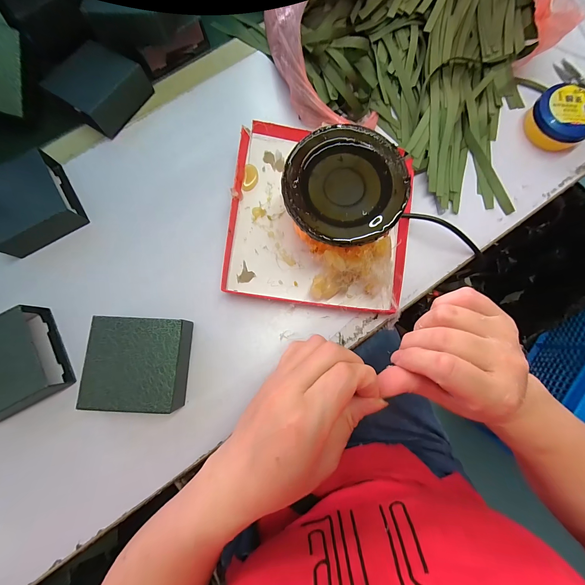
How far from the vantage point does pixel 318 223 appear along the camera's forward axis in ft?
0.814

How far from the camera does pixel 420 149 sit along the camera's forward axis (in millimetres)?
327

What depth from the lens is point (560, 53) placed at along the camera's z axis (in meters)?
0.369

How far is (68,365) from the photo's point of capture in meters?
0.303

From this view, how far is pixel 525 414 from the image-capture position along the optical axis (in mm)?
217

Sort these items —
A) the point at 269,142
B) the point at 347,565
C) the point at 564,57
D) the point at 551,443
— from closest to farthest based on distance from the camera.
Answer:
the point at 347,565
the point at 551,443
the point at 269,142
the point at 564,57

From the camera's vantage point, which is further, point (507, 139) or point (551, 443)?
point (507, 139)

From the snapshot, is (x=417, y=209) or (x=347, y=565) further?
(x=417, y=209)

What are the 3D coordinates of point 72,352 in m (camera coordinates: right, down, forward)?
(-0.248, 0.067, 0.308)

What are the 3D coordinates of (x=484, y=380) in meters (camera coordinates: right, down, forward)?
(0.119, 0.055, 0.170)

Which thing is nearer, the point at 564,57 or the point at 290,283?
the point at 290,283

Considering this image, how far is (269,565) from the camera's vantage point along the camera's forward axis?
0.203m

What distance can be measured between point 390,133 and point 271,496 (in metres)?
0.404

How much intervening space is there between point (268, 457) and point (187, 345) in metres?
0.167

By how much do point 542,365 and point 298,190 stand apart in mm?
764

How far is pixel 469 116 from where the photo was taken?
344 millimetres

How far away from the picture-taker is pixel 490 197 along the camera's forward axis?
1.094 ft

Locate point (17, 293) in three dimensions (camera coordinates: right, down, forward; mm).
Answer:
(-321, 1, 319)

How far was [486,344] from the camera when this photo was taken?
0.587ft

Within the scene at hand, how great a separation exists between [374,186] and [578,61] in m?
0.385

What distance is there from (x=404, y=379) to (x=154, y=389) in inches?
8.97

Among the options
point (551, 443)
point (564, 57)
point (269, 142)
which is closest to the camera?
point (551, 443)

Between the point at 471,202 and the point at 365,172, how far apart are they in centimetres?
16.6
